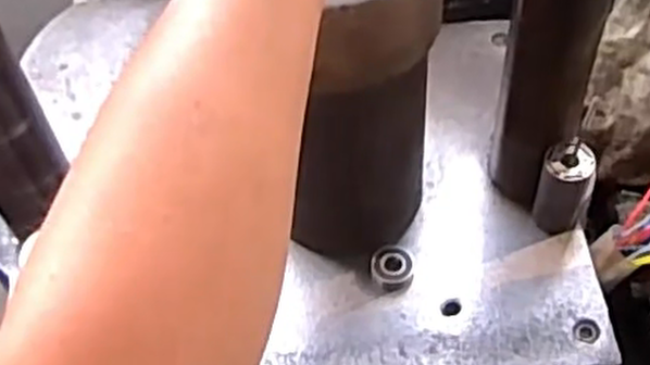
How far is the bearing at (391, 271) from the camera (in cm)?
67.1
